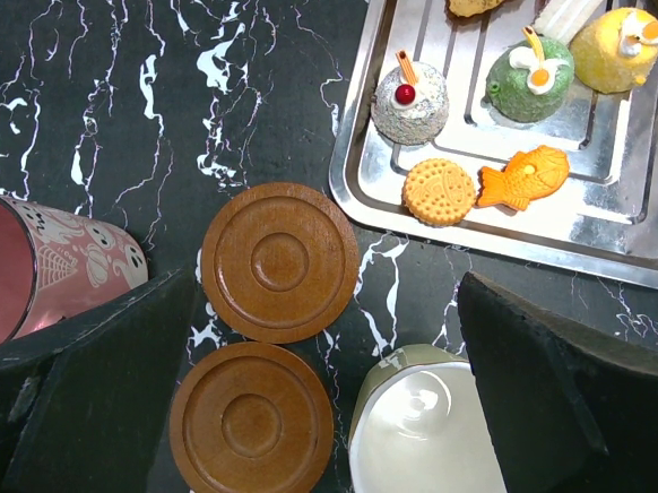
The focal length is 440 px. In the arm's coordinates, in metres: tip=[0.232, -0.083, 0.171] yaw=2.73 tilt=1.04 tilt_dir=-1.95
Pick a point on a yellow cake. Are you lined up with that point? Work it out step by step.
Yellow cake: at (615, 51)
Where the gripper would land if lowered vertically: (340, 290)
Error right in the image: about 0.181 m
Error up in the image: about 0.153 m
Image right, in the arm's axes = (cos(yaw), sin(yaw)) = (cos(2.73), sin(2.73)) = (-0.916, 0.400)
Image up, in the arm's axes = (-sin(yaw), cos(yaw)) = (-0.400, -0.916)
Move = error right * image right + error up * image up = 0.181 * (-0.916, 0.400) + 0.153 * (-0.400, -0.916) = (-0.227, -0.068) m
New position = tip + move = (0.232, -0.083) + (-0.227, -0.068) = (0.005, -0.151) m
Length of the move = sqrt((-0.227)^2 + (-0.068)^2) = 0.237 m
Lined up (within 0.02 m)? 0.237 >= 0.02, so no
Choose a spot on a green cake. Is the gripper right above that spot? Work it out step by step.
Green cake: at (530, 79)
Where the gripper would land if lowered vertically: (340, 290)
Error right in the image: about 0.123 m
Error up in the image: about 0.132 m
Image right, in the arm's axes = (cos(yaw), sin(yaw)) = (cos(2.73), sin(2.73)) = (-0.916, 0.400)
Image up, in the arm's axes = (-sin(yaw), cos(yaw)) = (-0.400, -0.916)
Move = error right * image right + error up * image up = 0.123 * (-0.916, 0.400) + 0.132 * (-0.400, -0.916) = (-0.165, -0.072) m
New position = tip + move = (0.232, -0.083) + (-0.165, -0.072) = (0.067, -0.155) m
Length of the move = sqrt((-0.165)^2 + (-0.072)^2) = 0.180 m
Lined up (within 0.02 m)? 0.180 >= 0.02, so no
